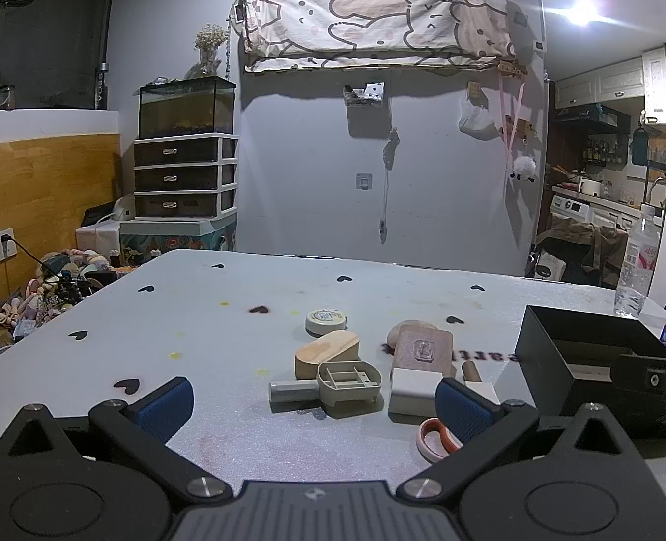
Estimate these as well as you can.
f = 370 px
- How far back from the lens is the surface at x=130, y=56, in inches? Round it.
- Estimated at 47 inches.
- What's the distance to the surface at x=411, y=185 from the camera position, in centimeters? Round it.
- I'd estimate 126 centimeters.
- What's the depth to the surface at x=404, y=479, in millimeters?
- Somewhere near 248 millimeters.
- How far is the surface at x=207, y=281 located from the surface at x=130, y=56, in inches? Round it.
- Around 49 inches.
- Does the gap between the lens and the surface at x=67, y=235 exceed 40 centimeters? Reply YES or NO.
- YES.
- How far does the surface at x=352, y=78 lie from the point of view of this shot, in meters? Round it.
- Depth: 1.16 meters.
